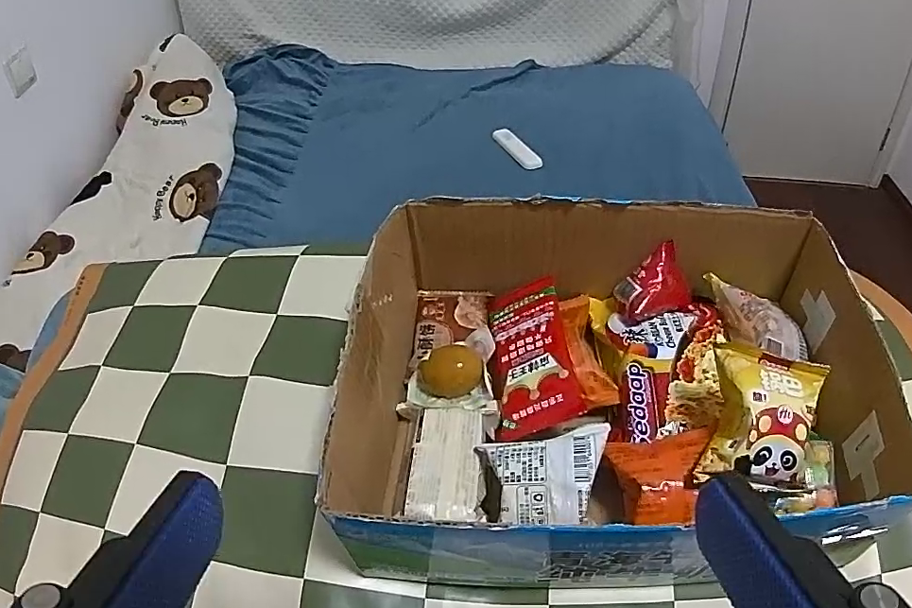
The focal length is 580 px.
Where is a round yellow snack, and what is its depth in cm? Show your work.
Pixel: (450, 371)
Endpoints: (416, 372), (483, 372)
Span in pixels = 483 − 416 = 67 px
Physical span ≈ 4.8 cm
Distance from the camera = focal length × physical span ÷ span in pixels = 580 × 4.8 ÷ 67 = 41.6 cm
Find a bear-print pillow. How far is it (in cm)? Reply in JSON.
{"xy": [141, 194], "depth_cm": 111.0}
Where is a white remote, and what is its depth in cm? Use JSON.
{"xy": [516, 148], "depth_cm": 128.3}
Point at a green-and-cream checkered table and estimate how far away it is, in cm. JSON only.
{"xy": [226, 383], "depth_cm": 43.7}
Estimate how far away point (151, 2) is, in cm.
132.2
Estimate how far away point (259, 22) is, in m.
1.494
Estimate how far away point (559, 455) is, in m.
0.333
